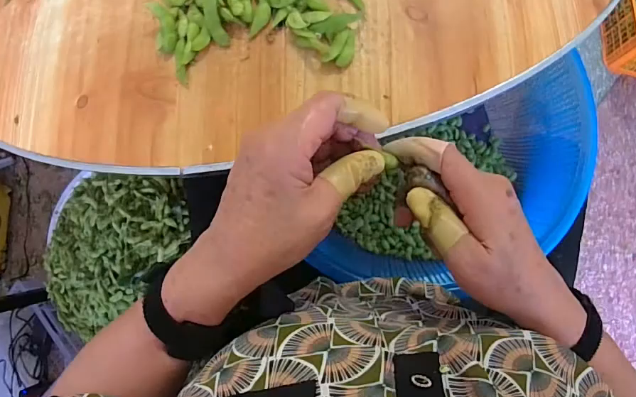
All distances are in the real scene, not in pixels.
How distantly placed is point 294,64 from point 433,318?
0.219 metres

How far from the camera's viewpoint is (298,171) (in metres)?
0.235

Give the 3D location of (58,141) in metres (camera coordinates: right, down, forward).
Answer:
(-0.239, -0.055, 0.351)

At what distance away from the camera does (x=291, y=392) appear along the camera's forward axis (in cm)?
21.0

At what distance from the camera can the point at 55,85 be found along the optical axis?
0.353 metres

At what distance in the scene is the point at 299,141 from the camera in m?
0.233

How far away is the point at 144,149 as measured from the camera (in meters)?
0.341

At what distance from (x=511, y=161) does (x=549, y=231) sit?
0.514ft

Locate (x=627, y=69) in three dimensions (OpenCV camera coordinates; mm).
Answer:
(923, -386, 1019)

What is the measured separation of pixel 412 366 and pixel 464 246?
75mm

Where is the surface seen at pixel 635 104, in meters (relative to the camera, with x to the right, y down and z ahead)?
(0.991, -0.296, 1.077)

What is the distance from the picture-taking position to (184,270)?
24.3 centimetres

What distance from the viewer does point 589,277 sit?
1031 mm

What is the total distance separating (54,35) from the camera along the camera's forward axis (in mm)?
358

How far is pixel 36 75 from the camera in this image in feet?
1.169

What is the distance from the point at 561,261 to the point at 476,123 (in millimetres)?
226
